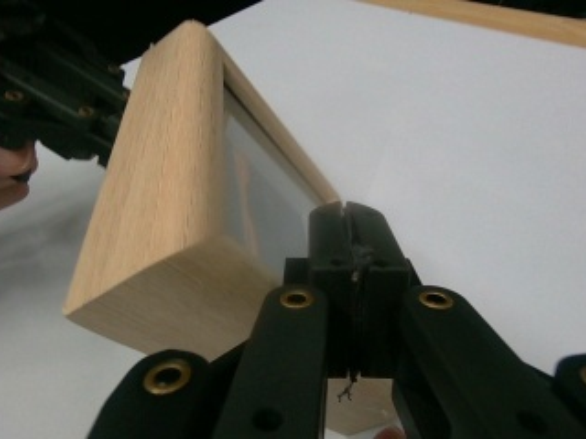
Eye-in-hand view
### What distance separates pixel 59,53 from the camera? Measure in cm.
16.9 cm

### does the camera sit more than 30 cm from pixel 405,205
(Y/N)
N

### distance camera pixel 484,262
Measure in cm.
19.5 cm

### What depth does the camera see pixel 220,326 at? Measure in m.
0.085 m

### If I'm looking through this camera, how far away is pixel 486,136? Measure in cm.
25.9 cm

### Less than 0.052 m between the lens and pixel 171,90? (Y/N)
N

